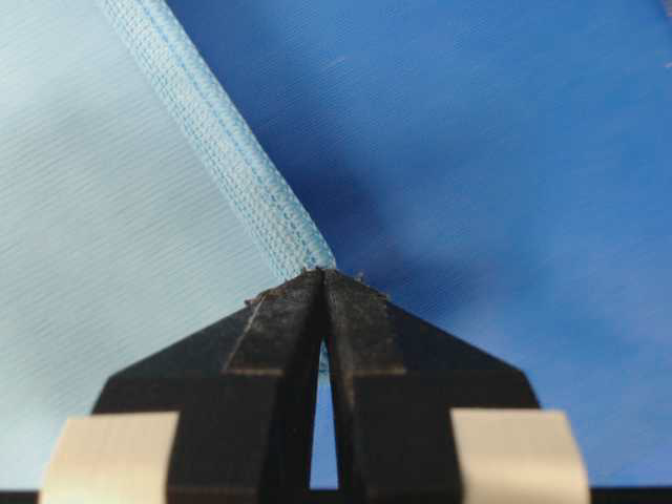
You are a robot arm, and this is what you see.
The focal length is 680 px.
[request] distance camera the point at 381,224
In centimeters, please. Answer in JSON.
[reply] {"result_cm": 19.1}
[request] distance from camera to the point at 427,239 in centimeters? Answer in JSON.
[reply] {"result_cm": 19.2}
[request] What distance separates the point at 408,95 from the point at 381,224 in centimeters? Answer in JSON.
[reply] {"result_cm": 3.7}
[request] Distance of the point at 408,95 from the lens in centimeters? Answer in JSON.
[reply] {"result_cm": 19.2}
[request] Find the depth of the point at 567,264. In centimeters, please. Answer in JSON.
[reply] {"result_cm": 19.5}
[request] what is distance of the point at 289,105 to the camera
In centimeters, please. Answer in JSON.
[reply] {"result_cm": 18.9}
